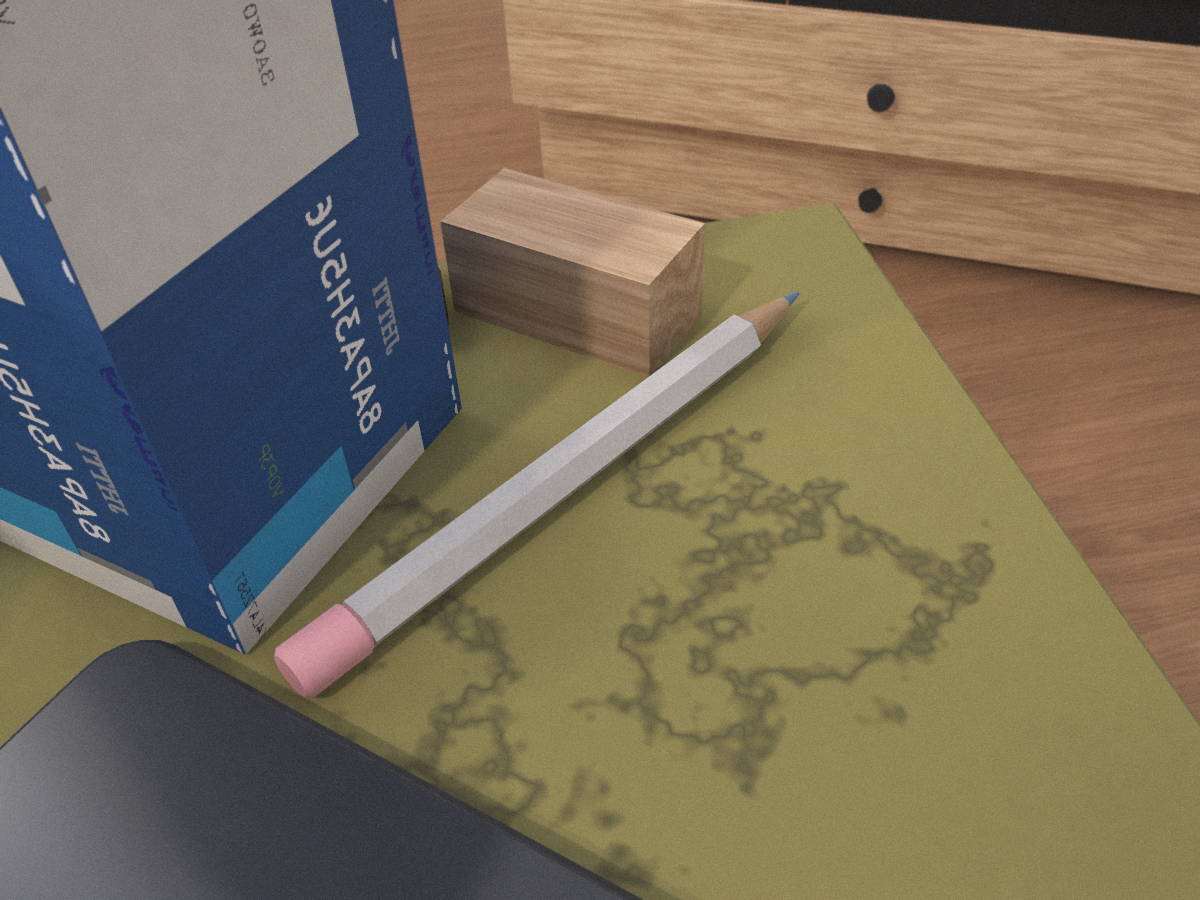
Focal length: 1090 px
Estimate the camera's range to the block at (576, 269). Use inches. 9in
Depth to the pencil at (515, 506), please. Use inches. 8in
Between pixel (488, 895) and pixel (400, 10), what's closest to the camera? pixel (488, 895)
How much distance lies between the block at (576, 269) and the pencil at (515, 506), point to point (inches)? 2in
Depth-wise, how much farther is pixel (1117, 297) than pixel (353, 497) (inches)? 41in
